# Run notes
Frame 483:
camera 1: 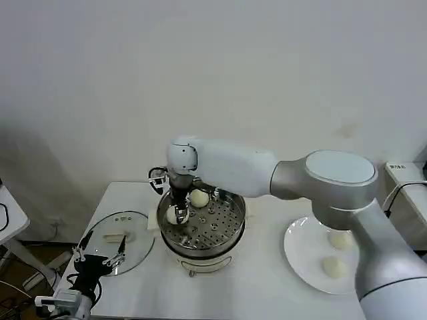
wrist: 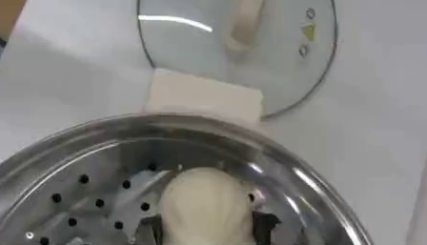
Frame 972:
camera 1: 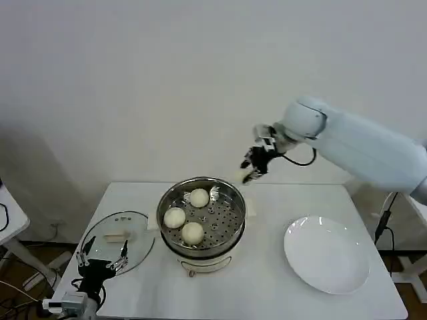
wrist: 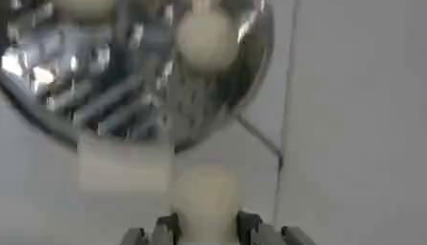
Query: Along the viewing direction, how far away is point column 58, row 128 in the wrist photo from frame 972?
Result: 28 cm
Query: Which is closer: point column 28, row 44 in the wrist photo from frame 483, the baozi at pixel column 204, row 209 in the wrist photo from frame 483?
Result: the baozi at pixel column 204, row 209 in the wrist photo from frame 483
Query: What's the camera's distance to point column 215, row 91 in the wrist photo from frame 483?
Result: 21 cm
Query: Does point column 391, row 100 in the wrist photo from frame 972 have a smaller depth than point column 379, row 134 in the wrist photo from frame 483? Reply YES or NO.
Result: NO
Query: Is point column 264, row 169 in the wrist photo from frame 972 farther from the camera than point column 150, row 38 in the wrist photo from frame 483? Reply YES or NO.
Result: YES
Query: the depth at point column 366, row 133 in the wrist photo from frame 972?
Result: 67 cm
